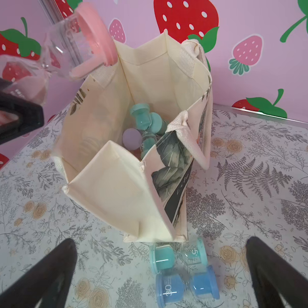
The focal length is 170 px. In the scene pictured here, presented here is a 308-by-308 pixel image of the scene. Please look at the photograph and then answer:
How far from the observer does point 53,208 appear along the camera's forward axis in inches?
17.93

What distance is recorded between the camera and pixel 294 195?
35.1 centimetres

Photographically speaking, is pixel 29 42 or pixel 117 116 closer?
pixel 117 116

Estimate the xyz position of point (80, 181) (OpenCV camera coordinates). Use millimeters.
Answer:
(-76, 26, 181)

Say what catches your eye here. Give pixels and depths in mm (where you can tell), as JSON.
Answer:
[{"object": "pink hourglass", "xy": [66, 53]}, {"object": "blue hourglass", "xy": [185, 286], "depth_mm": 310}, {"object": "teal hourglass", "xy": [176, 257], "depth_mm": 337}]

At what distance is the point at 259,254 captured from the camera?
0.083m

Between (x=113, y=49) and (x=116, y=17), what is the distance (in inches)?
20.46

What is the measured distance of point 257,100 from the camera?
19.11 inches

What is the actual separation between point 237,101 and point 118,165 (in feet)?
1.512

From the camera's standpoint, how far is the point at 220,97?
54.1 cm

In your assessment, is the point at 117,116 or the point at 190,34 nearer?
the point at 117,116

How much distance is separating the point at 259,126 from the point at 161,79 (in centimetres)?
30.4

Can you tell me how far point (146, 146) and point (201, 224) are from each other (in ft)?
0.625

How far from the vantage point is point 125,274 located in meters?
0.341

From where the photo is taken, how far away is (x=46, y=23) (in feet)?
2.045

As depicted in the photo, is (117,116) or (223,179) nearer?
(117,116)

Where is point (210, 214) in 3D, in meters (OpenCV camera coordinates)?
(0.121, 0.121, 0.366)

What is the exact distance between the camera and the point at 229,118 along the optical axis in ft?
1.632
